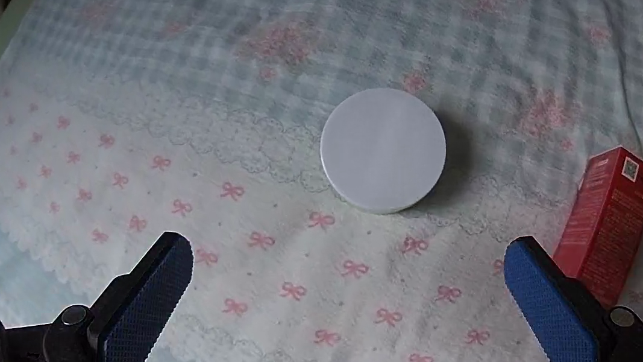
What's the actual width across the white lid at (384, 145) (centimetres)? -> 6.6 cm
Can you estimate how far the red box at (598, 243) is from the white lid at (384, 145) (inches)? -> 5.5 in
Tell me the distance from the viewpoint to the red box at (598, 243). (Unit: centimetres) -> 17.4 cm
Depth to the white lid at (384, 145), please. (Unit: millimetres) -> 195 mm
